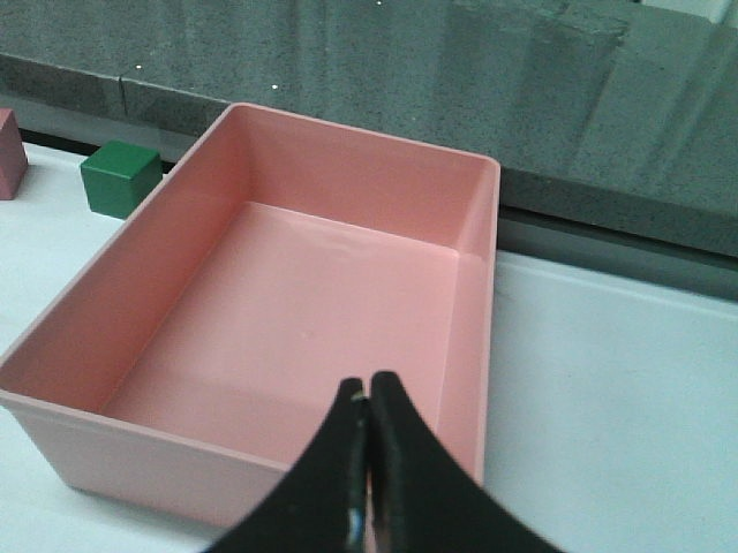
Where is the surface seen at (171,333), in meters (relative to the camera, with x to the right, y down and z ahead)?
(-0.147, 0.050, 0.413)

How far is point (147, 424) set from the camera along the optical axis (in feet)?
1.172

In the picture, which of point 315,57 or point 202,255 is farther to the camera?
point 315,57

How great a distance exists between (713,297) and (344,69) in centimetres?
42.4

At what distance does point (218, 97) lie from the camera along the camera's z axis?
50.9 cm

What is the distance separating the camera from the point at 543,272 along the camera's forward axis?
1.734 ft

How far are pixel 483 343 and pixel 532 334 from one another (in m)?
0.150

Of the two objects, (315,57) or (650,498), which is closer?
(650,498)

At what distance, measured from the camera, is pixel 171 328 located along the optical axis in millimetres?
417

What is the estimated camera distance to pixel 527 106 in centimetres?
58.1

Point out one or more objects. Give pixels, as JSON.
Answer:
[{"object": "pink bin", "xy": [69, 408]}]

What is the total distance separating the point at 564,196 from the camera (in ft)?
1.610

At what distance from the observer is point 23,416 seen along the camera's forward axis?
272 mm

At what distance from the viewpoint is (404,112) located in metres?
0.538

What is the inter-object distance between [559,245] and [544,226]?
0.085 ft

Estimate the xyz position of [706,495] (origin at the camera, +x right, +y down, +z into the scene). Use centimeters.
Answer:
(21.8, 15.1, 37.2)

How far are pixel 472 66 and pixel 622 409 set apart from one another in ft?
1.348
